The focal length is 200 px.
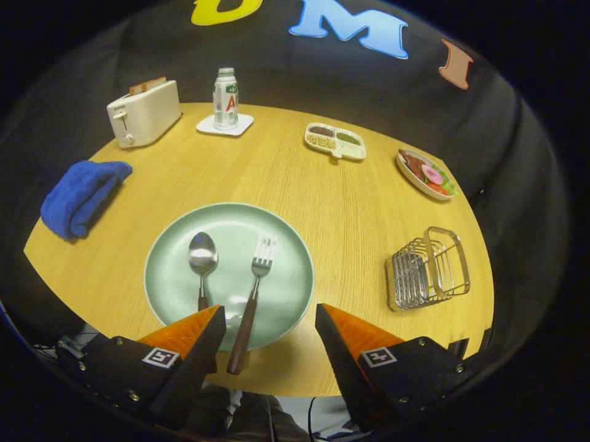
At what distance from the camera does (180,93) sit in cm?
54.4

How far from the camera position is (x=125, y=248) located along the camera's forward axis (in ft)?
0.74

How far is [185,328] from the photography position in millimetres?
95

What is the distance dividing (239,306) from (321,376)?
0.15 m

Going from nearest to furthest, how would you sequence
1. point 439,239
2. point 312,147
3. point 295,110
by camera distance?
point 439,239
point 312,147
point 295,110

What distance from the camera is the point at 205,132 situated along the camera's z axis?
1.417 ft

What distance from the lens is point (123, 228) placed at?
0.24m

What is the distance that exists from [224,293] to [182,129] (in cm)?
50.9

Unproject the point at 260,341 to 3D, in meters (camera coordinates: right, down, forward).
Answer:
(-0.032, 0.141, 0.170)

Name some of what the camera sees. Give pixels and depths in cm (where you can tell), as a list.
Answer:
- pale green plate [283, 258]: 25.7 cm
- bottle [225, 97]: 35.0 cm
- white toaster [144, 113]: 29.1 cm
- blue folded cloth [83, 196]
- divided snack tray [335, 142]: 45.6 cm
- wire cutlery holder [426, 270]

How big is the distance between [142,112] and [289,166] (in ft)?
1.21

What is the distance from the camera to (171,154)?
1.226ft

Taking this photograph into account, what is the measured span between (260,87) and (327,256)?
0.63 meters

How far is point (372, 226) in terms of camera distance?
1.077 feet

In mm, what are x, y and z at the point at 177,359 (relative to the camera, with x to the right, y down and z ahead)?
(-52, 73, 59)

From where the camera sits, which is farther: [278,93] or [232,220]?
[278,93]

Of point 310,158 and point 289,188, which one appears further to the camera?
point 310,158

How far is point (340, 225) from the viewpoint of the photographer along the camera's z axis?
318mm
